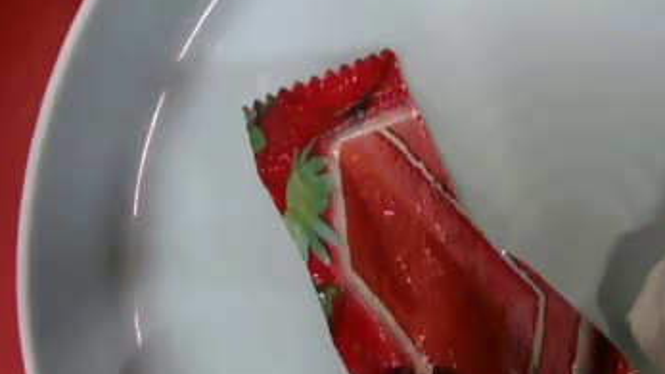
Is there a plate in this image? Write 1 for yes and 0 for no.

1

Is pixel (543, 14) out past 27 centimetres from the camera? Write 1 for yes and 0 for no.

0

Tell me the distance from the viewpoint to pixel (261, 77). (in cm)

11.3 centimetres

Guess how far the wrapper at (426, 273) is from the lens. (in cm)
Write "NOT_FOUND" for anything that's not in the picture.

10.9 centimetres

